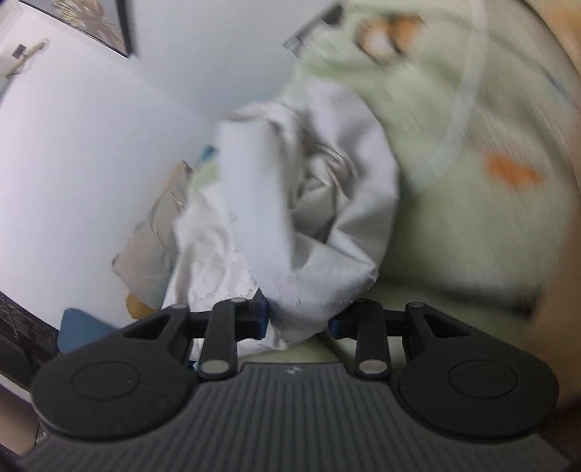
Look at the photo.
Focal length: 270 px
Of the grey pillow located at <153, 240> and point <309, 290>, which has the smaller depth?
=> point <309, 290>
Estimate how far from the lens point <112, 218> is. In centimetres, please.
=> 121
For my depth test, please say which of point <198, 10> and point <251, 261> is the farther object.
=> point <198, 10>
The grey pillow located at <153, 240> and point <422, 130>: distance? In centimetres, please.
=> 126
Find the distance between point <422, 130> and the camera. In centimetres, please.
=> 13
